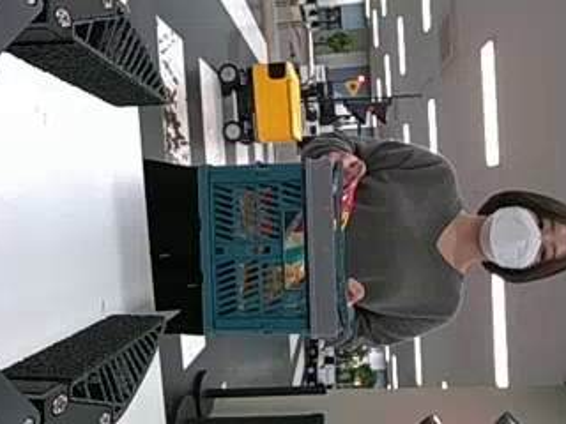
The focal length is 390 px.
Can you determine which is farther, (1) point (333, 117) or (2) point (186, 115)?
(1) point (333, 117)

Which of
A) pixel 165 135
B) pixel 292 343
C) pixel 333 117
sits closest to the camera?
pixel 165 135

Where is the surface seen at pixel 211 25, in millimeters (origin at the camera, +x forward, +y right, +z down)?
(3477, -637, -1681)

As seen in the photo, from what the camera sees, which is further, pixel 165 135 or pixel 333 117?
pixel 333 117

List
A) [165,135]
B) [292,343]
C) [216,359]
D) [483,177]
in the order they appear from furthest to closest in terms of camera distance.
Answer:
[292,343] → [483,177] → [216,359] → [165,135]

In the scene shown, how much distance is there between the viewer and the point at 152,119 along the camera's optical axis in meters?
2.303

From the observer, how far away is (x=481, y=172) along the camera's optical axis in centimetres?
419.5

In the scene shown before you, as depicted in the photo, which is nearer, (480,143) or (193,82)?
(193,82)

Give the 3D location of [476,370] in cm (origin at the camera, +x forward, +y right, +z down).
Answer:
(466.3, 244.4, 200.1)

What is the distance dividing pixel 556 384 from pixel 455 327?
2735 mm

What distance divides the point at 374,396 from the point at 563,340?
1499mm

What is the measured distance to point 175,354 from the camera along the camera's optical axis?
7.924ft

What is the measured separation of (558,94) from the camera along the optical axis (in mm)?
2666

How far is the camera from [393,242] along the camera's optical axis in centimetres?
86.7

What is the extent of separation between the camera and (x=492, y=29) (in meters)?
3.709

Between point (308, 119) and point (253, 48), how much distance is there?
3.914 meters

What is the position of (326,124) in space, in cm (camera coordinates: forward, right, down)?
(1000.3, 115.3, -229.6)

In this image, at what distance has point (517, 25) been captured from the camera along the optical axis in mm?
3225

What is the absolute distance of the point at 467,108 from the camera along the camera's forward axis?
451.6 cm

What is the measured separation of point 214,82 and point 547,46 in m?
2.725

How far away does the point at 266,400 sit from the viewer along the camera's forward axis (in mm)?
2978

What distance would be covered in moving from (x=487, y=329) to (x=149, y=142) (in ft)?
13.581

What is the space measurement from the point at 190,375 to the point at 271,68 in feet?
8.677
